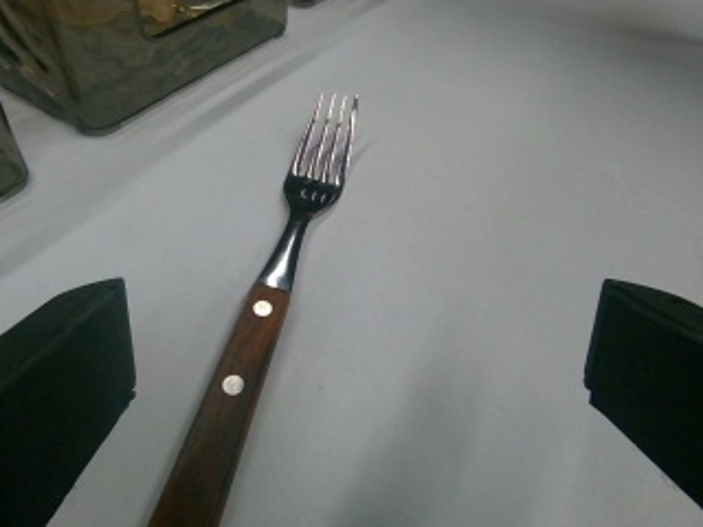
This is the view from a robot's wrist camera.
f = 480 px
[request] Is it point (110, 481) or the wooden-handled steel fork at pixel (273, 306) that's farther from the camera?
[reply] It's the wooden-handled steel fork at pixel (273, 306).
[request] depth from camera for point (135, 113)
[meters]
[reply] Roughly 0.212 meters from the viewpoint.
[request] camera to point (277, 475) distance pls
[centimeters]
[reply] Roughly 12.7 centimeters.
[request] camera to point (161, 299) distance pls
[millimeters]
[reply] Roughly 155 millimeters.
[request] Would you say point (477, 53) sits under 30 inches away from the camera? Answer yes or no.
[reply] yes
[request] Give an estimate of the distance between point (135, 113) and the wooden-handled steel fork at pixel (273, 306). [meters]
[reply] About 0.126 meters apart.
